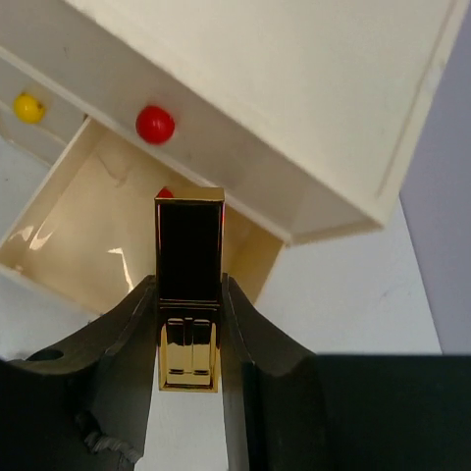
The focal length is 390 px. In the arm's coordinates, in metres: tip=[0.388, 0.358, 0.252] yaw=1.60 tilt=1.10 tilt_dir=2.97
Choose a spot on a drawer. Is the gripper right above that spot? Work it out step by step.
Drawer: at (80, 240)
Spot straight below the gripper: (190, 284)
Error right in the picture ≈ -0.032 m
Error up in the picture ≈ 0.039 m
Picture right, in the arm's axes = (cos(yaw), sin(yaw)) = (cos(1.60), sin(1.60)) = (-0.029, 1.000)
Picture up, in the arm's axes = (-sin(yaw), cos(yaw)) = (-1.000, -0.029)
Move = error right × picture right + error up × picture up = -0.032 × (-0.029, 1.000) + 0.039 × (-1.000, -0.029) = (-0.038, -0.033) m
New position = tip + move = (0.388, 0.358) + (-0.038, -0.033) = (0.350, 0.325) m
Distance to move = √((-0.038)² + (-0.033)²) = 0.050 m
Lined up (within 0.02 m)? 0.050 ≥ 0.02, so no
